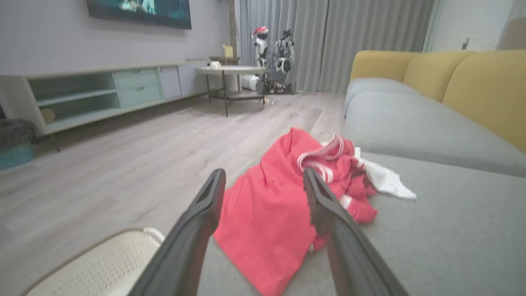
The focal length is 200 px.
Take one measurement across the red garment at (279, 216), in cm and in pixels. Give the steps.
Actual size: about 23.2 cm
Opposite edges: (229, 257), (353, 156)
Apparent size = sqrt((353 - 229)^2 + (257 - 156)^2) = 160 px
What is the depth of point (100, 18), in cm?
159.9
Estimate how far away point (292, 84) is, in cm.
336.3
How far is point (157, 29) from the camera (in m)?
2.162
